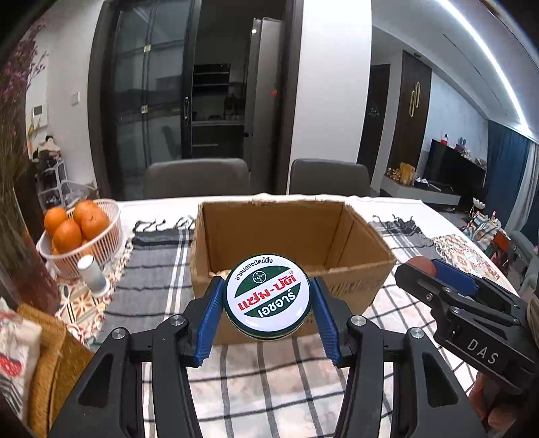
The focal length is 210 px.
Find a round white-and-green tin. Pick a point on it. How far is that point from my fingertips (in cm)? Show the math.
Where the fingertips would meet: at (266, 282), depth ≈ 13.1 cm
Round white-and-green tin: at (268, 295), depth ≈ 10.3 cm
Forward = object depth - fingertip depth = 10.3 - 13.1 = -2.8 cm
Right of the fingertips ≈ 0.1 cm
Down from the fingertips ≈ -0.1 cm
Straight-line distance = √(forward² + right² + down²) = √((-2.8)² + 0.1² + (-0.1)²) = 2.8 cm
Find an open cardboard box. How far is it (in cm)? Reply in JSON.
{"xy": [354, 273], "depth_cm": 20.2}
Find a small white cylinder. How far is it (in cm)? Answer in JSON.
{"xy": [93, 275], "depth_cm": 26.7}
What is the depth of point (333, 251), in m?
0.372
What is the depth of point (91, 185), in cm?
121.1
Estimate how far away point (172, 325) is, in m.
0.070
